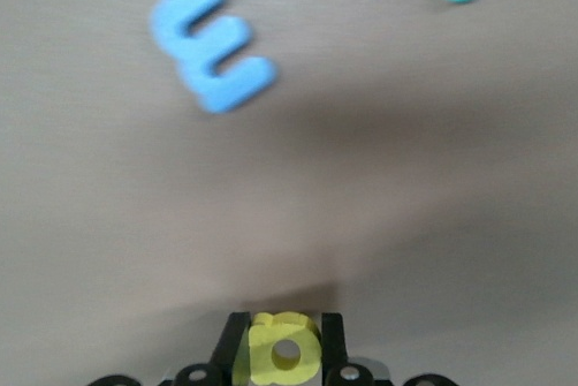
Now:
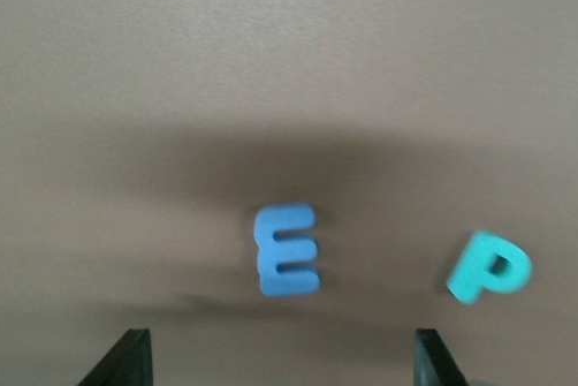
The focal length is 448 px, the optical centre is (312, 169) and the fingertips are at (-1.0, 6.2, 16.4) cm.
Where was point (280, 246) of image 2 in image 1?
[199, 41]
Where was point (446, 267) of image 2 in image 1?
out of view
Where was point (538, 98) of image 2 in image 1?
out of view
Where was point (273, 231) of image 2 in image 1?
[178, 26]
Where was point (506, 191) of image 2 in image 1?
out of view
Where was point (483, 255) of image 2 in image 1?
out of view
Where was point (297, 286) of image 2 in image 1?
[248, 82]
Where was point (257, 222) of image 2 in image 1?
[154, 25]
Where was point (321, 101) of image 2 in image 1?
out of view
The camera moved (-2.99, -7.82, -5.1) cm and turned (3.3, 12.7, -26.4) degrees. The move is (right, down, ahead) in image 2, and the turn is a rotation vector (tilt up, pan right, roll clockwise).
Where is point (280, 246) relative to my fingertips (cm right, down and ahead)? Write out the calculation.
Same point in image 1: (199, 41)
Lens distortion: small
With the camera's turn undone = (199, 41) rotated by (-3.3, -12.7, 26.4) degrees = (161, -2)
Disparity in y = -2 - 246 = -248 px
Pixels from centre = -2 - 169 = -171 px
Depth = (focal length · move down - pixels from centre · move ahead) / disparity = (448 · (-7.82) - (-171) · (-5.1)) / (-248) = (-3503.36 - 872.1) / (-248) = -4375.46 / (-248) = 17.6 cm
Right of the camera = (x - centre x) · depth / focal length = (280 - 312) · 17.6 / 448 = -1.3 cm
Down from the camera = (y - centre y) · depth / focal length = (246 - 169) · 17.6 / 448 = 3.0 cm
From the fingertips = (right, down, depth) - fingertips = (-1.3, 3.0, 17.6) - (-1.0, 6.2, 16.4) = (-0.3, -3.2, 1.2) cm
Would closing now pinch that exact spot? no
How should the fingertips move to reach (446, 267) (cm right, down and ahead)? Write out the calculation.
Same point in image 1: out of view, so can't triangulate
Depth ≈ 19.1 cm
Right of the camera = (x - centre x) · depth / focal length = (446 - 312) · 19.1 / 448 = 5.7 cm
Down from the camera = (y - centre y) · depth / focal length = (267 - 169) · 19.1 / 448 = 4.2 cm
From the fingertips = (right, down, depth) - fingertips = (5.7, 4.2, 19.1) - (-1.0, 6.2, 16.4) = (6.7, -2.0, 2.7) cm
Would closing now pinch that exact spot? no
